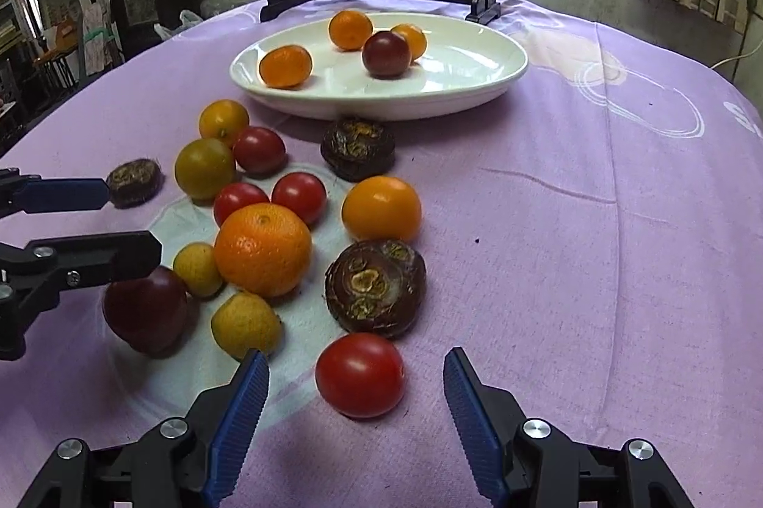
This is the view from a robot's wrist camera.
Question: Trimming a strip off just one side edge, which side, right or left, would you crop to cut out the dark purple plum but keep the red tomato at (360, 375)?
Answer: Left

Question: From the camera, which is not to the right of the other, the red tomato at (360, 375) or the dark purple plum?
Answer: The dark purple plum

